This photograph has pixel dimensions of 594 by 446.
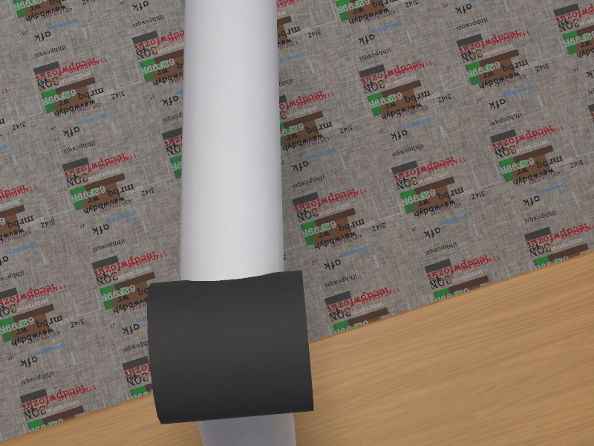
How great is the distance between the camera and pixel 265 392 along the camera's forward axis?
751mm

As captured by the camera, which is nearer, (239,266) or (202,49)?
(239,266)

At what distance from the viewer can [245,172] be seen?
814 mm

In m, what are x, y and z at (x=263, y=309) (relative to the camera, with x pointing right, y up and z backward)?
(-0.018, -0.047, -0.750)

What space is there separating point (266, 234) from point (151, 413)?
0.509m

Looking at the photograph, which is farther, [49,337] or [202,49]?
[49,337]

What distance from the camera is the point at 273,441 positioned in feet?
2.786

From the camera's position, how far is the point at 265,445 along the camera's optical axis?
848mm

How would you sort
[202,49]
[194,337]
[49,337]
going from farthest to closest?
[49,337] > [202,49] > [194,337]

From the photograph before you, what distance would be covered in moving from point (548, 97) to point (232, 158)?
57.78 inches

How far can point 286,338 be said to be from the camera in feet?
2.440

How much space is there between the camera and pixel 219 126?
831mm

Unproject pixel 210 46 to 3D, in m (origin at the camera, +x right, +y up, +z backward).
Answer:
(-0.054, 0.111, -0.869)

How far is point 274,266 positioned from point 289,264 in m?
1.378

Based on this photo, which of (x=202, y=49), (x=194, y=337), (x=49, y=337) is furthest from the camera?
(x=49, y=337)

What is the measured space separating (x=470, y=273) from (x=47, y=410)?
0.691 meters

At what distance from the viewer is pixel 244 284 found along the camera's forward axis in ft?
2.510

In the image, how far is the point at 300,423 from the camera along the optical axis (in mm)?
1263

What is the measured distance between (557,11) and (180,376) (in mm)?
1619

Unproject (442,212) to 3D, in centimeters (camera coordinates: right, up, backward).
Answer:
(23.0, 1.7, -218.0)

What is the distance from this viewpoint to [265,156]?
829mm

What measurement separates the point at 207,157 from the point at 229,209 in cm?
4.2
